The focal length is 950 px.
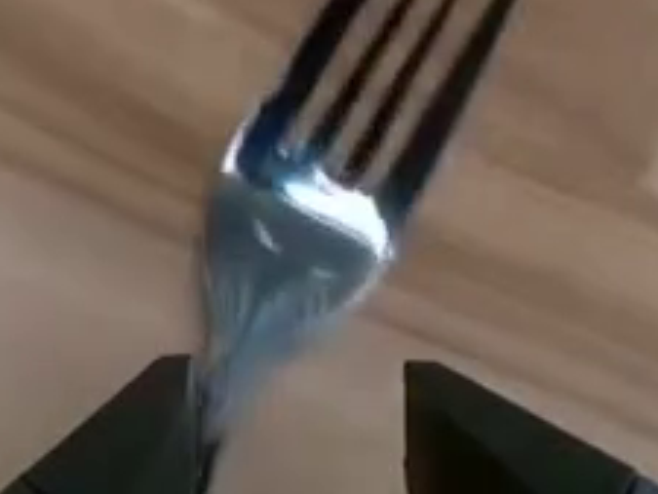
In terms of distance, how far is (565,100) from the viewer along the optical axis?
0.136 meters

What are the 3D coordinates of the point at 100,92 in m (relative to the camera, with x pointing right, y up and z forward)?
(-0.030, 0.020, 0.121)

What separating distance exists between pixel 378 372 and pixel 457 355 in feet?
0.036

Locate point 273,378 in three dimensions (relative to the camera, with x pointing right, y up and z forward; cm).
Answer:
(-0.7, -1.7, 12.1)

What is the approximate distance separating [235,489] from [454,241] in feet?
0.142

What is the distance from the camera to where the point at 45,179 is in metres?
0.118

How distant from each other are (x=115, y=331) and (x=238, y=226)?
21 mm

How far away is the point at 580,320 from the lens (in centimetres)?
13.2

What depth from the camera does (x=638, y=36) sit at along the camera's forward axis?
140 millimetres

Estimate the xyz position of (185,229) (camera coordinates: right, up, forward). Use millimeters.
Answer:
(-19, 2, 121)

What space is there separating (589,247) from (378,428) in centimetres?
3.8

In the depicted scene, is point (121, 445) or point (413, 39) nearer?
point (121, 445)

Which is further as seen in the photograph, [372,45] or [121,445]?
[372,45]

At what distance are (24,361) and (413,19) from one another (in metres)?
0.069

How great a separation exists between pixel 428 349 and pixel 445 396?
3.1 centimetres

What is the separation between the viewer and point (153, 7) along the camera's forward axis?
12.4 centimetres

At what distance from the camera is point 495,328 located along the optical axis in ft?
0.424

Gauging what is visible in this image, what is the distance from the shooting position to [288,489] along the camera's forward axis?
12.0 centimetres

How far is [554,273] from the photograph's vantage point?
13.2 cm

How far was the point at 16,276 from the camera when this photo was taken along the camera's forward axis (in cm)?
11.5
